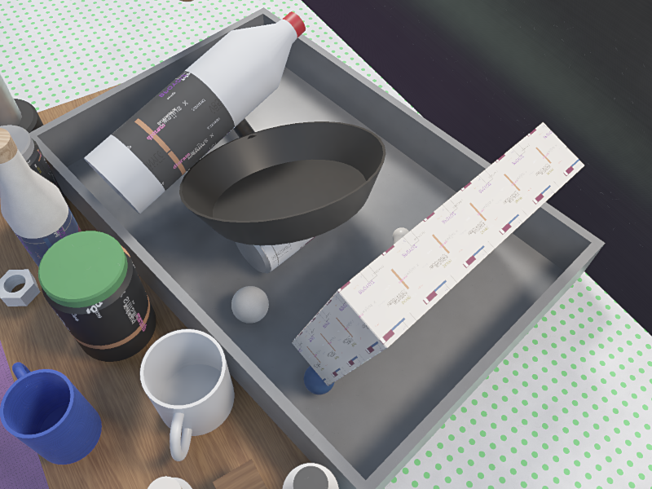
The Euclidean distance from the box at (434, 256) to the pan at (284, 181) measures 0.284 m.
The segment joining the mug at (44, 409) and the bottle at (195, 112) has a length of 0.358 m.
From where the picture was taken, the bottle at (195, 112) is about 0.687 m away.
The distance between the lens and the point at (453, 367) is 0.681 m.
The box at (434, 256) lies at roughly 0.520 m from the camera.
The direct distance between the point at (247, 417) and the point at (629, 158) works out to 0.555 m.
